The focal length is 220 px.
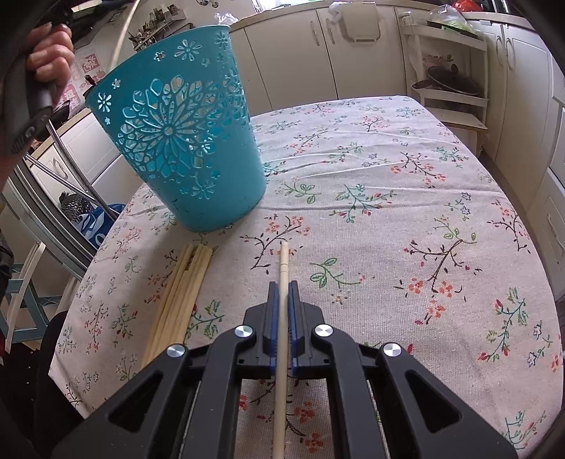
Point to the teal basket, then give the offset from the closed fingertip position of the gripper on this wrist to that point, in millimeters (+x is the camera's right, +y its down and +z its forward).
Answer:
(184, 141), offset (-68, -100, -5)

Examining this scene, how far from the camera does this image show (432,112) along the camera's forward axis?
59.2 centimetres

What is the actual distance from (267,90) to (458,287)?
1.229 metres

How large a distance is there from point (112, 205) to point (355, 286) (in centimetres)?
89.9

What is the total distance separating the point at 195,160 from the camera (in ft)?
0.453

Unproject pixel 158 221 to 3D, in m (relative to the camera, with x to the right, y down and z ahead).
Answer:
(-0.151, -0.018, 0.230)

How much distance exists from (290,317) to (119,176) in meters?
1.308

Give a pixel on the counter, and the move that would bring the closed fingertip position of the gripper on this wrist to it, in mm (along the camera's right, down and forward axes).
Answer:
(388, 211), offset (77, -55, 20)

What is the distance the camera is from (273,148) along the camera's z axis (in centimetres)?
26.4

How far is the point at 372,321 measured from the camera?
10.3cm

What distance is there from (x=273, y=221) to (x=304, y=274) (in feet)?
0.193

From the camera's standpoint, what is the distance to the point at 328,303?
0.119 meters

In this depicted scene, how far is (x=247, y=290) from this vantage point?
0.460 feet

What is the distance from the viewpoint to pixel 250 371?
6.5 cm

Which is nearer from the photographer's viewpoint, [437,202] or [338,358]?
[338,358]

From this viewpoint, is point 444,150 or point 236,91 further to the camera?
point 444,150

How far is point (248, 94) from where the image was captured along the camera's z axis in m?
1.024

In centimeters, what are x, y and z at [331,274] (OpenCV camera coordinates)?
(2.9, 2.3, 13.1)

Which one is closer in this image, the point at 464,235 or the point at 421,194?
the point at 464,235
